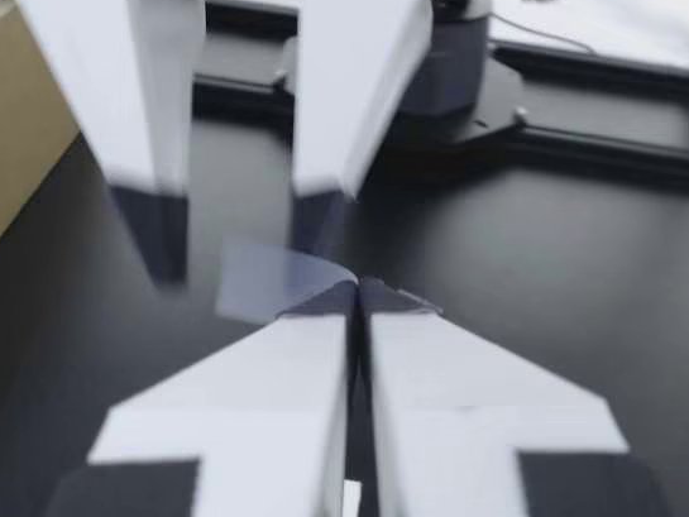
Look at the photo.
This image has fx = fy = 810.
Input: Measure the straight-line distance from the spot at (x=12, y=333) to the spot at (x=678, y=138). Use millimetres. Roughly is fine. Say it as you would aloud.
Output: five hundred thirty-five millimetres
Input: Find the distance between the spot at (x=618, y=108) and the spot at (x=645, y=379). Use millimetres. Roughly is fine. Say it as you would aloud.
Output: three hundred thirty-eight millimetres
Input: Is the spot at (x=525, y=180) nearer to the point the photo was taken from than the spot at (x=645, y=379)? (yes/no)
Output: no
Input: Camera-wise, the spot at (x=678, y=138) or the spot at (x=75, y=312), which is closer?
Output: the spot at (x=75, y=312)
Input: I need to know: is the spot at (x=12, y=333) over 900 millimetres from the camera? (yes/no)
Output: no
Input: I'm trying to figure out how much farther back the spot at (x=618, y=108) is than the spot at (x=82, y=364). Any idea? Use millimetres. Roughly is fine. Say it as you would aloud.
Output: two hundred ninety-four millimetres
